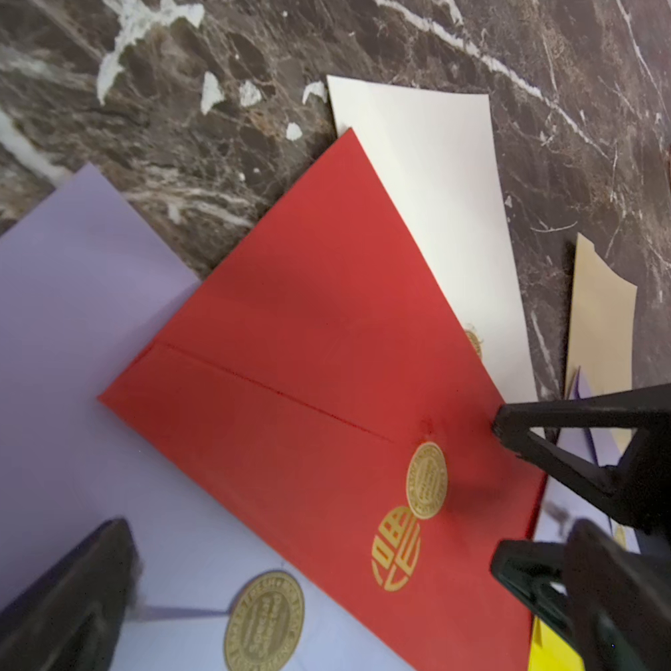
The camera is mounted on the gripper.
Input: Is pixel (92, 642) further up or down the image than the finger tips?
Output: down
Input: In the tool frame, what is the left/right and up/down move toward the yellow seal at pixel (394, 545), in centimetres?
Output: right by 1.7 centimetres / down by 6.1 centimetres
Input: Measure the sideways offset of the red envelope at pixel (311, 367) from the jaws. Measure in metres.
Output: left by 0.012 metres
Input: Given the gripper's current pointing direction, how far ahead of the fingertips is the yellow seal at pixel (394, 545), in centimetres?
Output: 4.2 centimetres
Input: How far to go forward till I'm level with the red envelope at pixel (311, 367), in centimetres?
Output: 5.4 centimetres
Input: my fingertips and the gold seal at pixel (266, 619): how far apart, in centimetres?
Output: 5.5 centimetres
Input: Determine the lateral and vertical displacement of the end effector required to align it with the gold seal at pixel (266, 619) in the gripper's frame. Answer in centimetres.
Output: left by 2.3 centimetres / down by 4.8 centimetres
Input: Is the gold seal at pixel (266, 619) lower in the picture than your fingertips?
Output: yes
